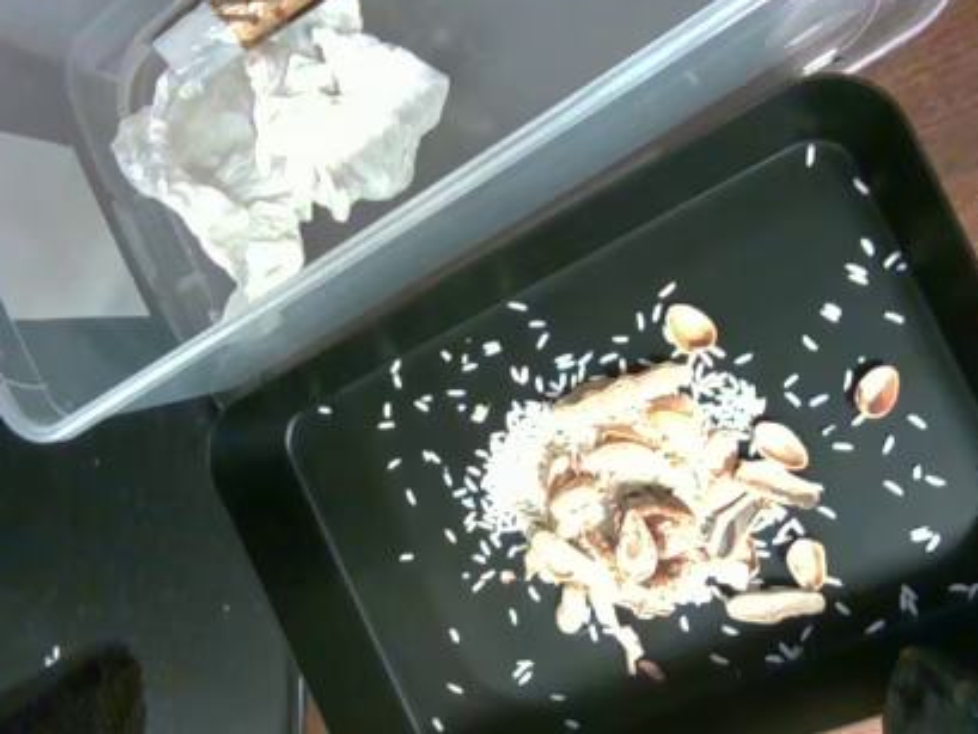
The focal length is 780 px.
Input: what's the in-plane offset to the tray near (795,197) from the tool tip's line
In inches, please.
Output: 3.9 inches right, 0.9 inches up
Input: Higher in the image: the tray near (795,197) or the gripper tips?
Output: the tray near (795,197)
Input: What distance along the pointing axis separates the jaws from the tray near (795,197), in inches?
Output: 8.1 inches
